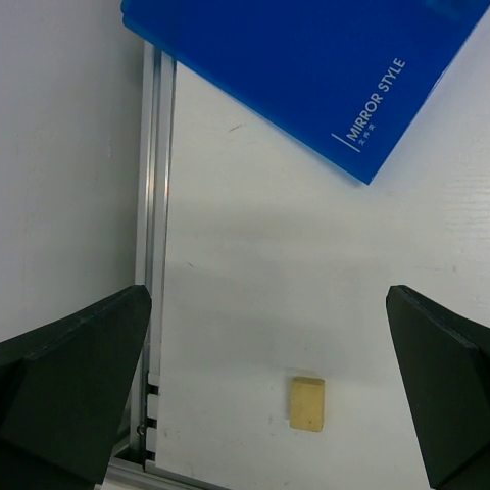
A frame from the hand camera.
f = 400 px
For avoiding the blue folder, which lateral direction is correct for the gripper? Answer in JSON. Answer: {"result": "left"}
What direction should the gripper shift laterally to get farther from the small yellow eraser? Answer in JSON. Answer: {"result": "left"}
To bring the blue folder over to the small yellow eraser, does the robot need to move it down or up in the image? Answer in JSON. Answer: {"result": "down"}
